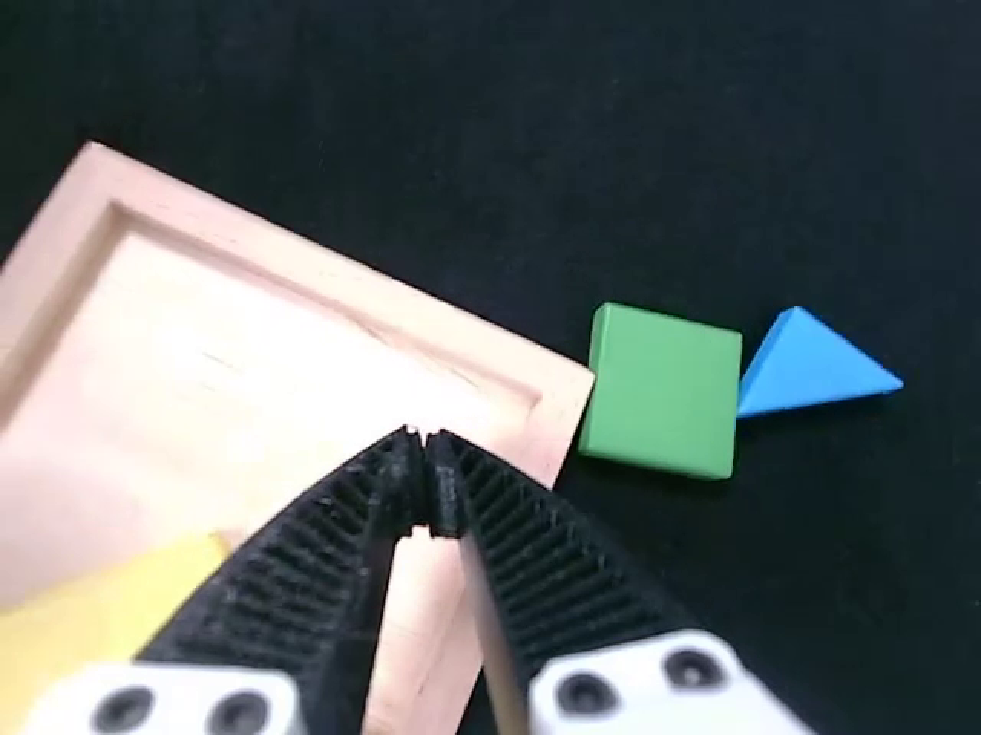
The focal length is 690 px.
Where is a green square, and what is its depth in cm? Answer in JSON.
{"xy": [662, 389], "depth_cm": 16.2}
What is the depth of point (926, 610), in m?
0.172
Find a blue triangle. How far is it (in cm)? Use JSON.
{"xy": [803, 368], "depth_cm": 17.1}
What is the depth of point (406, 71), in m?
0.178
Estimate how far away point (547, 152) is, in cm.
18.0
